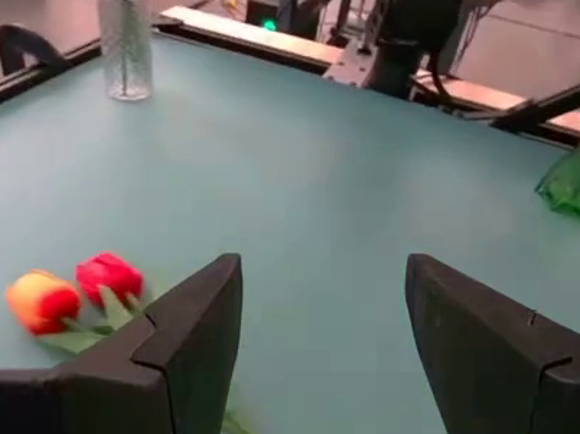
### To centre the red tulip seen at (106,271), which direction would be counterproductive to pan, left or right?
right

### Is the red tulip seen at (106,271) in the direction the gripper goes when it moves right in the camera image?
no

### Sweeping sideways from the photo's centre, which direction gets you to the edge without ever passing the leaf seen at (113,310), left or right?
right

